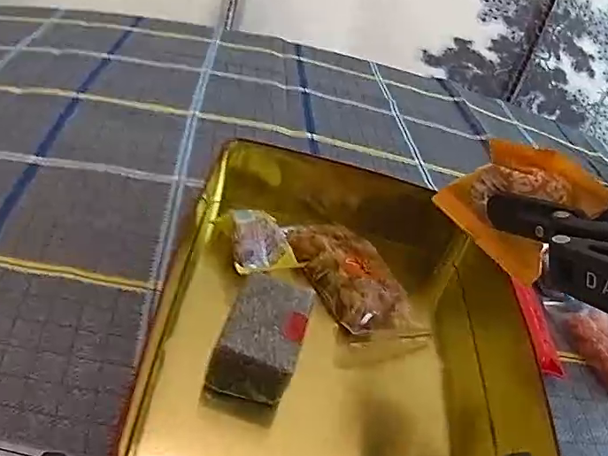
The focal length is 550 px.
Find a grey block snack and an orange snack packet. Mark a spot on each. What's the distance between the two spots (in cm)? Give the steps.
Grey block snack: at (258, 347), depth ≈ 23.9 cm
Orange snack packet: at (549, 175), depth ≈ 22.9 cm
Difference in the image plane ≈ 15.6 cm
Depth difference = 23.9 - 22.9 = 1.0 cm
Straight-line distance = sqrt(difference in the image plane^2 + depth difference^2) = sqrt(15.6^2 + 1.0^2) = 15.6 cm
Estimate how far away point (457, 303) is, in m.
0.333
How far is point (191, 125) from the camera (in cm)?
42.9
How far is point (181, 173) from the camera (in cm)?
37.3
